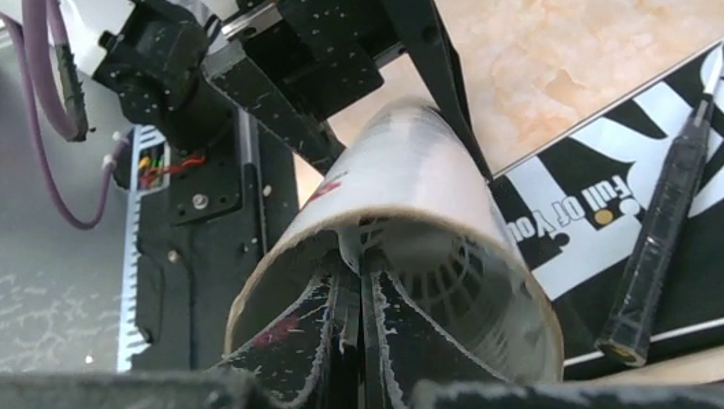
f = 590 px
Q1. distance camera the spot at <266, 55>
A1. Depth: 26.9 cm.

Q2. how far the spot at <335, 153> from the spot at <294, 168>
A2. The distance is about 26.0 cm.

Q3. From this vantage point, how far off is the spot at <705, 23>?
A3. The depth is 47.6 cm.

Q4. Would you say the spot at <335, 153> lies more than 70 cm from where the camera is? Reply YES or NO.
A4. NO

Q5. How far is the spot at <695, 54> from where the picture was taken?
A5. It's 45.6 cm away.

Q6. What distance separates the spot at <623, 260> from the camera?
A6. About 39.7 cm from the camera.

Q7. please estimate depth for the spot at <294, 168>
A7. Roughly 54.1 cm.

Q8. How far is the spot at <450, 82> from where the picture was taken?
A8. The camera is 26.9 cm from the spot at <450, 82>.

